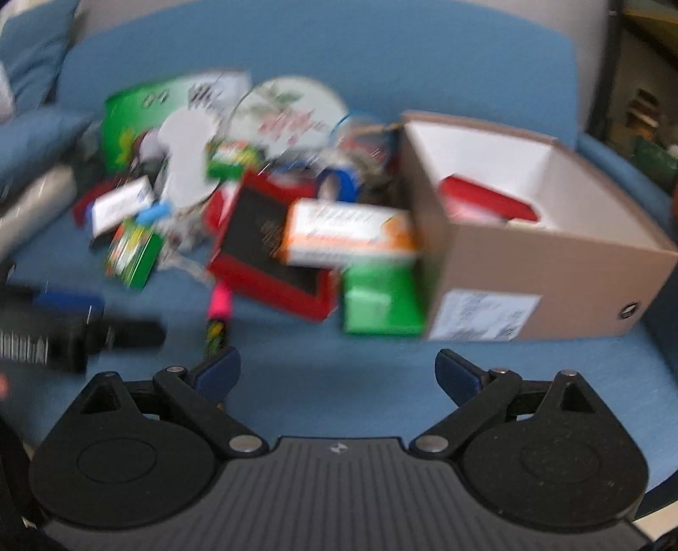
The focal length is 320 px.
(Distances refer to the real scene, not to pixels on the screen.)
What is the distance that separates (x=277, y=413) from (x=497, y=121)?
49.0 cm

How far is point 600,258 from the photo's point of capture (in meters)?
0.18

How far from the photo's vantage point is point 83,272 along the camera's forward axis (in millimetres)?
279

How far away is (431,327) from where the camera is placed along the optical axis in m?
0.24

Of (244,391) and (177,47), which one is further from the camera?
(177,47)

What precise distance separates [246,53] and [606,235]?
1.880 feet

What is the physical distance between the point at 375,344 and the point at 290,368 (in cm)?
6.9

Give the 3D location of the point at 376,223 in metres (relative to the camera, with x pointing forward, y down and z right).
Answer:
(0.286, -0.050, 0.032)

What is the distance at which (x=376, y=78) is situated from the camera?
15.81 inches

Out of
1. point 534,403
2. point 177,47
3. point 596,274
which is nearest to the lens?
point 534,403

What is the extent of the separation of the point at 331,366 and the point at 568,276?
0.19m

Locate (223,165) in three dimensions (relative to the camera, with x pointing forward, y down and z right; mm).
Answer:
(308, -120, -126)

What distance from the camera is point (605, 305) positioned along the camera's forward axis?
0.21 m

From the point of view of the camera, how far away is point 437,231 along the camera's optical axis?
0.21 m

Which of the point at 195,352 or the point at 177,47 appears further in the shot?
the point at 177,47

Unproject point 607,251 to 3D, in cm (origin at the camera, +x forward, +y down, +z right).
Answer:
(17.6, -2.0, 20.1)

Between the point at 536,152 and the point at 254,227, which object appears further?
the point at 536,152

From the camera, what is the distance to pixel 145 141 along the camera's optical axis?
16.92 inches

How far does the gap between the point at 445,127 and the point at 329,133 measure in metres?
0.17

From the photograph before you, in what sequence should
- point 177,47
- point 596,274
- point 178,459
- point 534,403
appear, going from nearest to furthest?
point 178,459 < point 534,403 < point 596,274 < point 177,47

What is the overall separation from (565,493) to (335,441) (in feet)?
0.15

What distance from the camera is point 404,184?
350 mm

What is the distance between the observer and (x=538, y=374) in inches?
8.68
